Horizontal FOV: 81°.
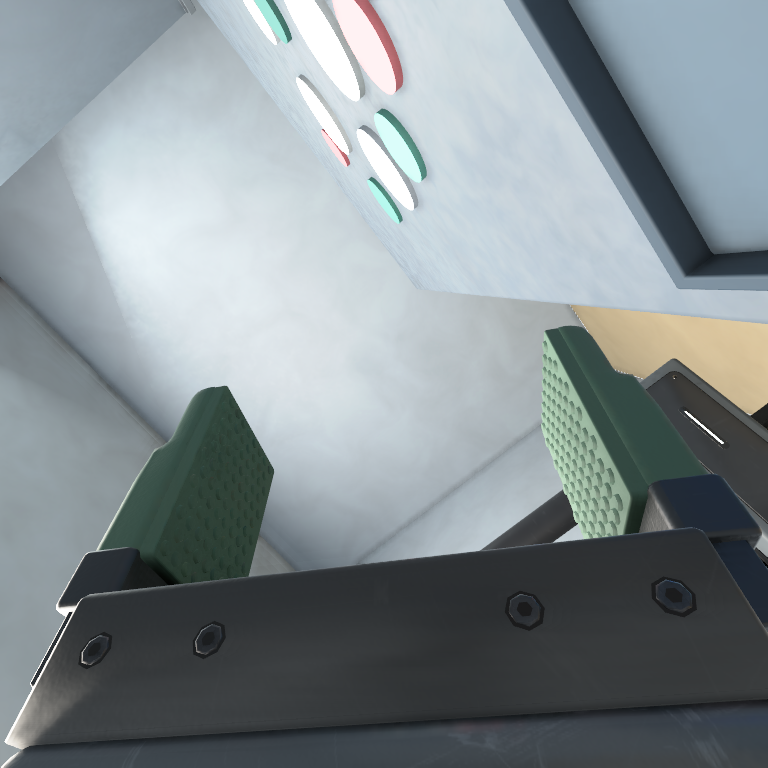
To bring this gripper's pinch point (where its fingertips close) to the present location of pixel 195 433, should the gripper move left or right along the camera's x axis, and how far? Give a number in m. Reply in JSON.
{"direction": "left", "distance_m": 0.049}

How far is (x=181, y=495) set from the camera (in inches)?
3.80

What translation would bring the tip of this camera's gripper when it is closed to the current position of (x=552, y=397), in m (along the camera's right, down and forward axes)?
(0.042, -0.004, -0.015)

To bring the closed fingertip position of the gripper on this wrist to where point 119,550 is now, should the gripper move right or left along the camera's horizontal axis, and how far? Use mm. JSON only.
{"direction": "left", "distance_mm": 52}

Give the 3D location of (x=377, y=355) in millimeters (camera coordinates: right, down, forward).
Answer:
(-44, -191, 2985)

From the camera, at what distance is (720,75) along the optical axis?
0.186m

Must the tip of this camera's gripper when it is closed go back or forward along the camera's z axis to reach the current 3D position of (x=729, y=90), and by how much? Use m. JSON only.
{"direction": "forward", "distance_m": 0.056}

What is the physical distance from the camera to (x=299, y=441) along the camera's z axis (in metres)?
3.080

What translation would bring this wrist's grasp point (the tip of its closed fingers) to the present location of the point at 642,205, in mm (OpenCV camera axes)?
(143, -108, 120)

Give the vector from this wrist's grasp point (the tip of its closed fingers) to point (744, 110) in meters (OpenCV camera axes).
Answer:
(0.150, -0.123, 0.056)

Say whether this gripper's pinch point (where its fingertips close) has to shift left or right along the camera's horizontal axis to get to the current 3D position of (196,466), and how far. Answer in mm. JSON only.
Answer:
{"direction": "left", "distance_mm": 46}

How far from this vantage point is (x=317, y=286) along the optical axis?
9.379 feet

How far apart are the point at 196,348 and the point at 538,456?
2.325 metres

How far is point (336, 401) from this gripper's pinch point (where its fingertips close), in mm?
2925

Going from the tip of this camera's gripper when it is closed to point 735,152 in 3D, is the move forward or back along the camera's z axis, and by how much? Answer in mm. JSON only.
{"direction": "forward", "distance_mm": 73}

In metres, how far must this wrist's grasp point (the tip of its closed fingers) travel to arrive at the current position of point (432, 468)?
3.140

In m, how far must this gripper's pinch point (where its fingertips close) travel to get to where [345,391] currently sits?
2.905

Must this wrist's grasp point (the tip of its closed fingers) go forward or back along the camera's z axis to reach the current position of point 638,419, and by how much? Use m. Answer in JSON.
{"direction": "back", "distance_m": 0.047}

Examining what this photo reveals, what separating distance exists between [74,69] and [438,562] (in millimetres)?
2367

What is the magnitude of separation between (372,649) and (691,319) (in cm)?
232.7
